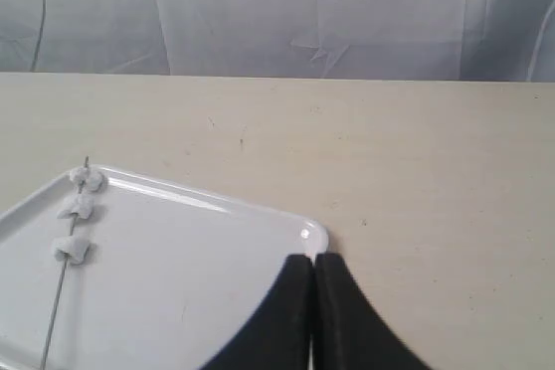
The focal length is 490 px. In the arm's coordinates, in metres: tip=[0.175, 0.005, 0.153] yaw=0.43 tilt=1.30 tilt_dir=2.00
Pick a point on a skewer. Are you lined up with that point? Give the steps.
Skewer: pixel (50, 329)
Going straight down, the gripper lands: below the image
Gap right in the image ~ -0.168 m
Gap up in the image ~ 0.116 m
Image right, in the arm's axes = (cos(yaw), sin(yaw)) = (cos(0.43), sin(0.43)) = (0.909, 0.417)
Image up, in the arm's axes = (-sin(yaw), cos(yaw)) = (-0.417, 0.909)
Move = gap right * image right + gap up * image up = -0.168 * (0.909, 0.417) + 0.116 * (-0.417, 0.909) = (-0.201, 0.035) m
Goal = tip + move = (0.175, 0.005) + (-0.201, 0.035) = (-0.026, 0.040) m
Length of the move = sqrt((-0.201)**2 + 0.035**2) = 0.204 m
Lined up (within 0.02 m)? 0.204 >= 0.02, so no
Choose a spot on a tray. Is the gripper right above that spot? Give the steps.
Tray: pixel (179, 277)
Going straight down, the gripper lands: below the image
Gap right in the image ~ -0.096 m
Gap up in the image ~ 0.160 m
Image right, in the arm's axes = (cos(yaw), sin(yaw)) = (cos(0.43), sin(0.43)) = (0.909, 0.417)
Image up, in the arm's axes = (-sin(yaw), cos(yaw)) = (-0.417, 0.909)
Move = gap right * image right + gap up * image up = -0.096 * (0.909, 0.417) + 0.160 * (-0.417, 0.909) = (-0.154, 0.105) m
Goal = tip + move = (0.175, 0.005) + (-0.154, 0.105) = (0.021, 0.110) m
Length of the move = sqrt((-0.154)**2 + 0.105**2) = 0.186 m
Lined up (within 0.02 m)? 0.186 >= 0.02, so no
